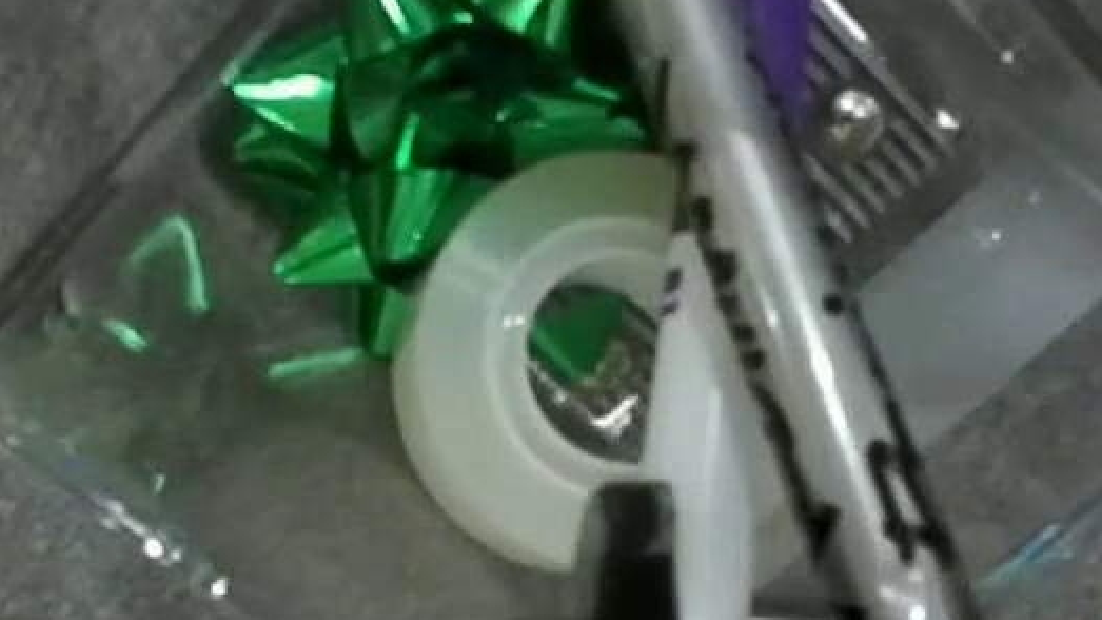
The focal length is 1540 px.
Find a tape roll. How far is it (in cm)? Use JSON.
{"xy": [567, 224], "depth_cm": 19.4}
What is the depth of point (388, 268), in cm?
20.0
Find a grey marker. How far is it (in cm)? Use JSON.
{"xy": [877, 540], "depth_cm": 16.3}
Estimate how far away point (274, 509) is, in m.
0.249
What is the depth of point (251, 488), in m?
0.247
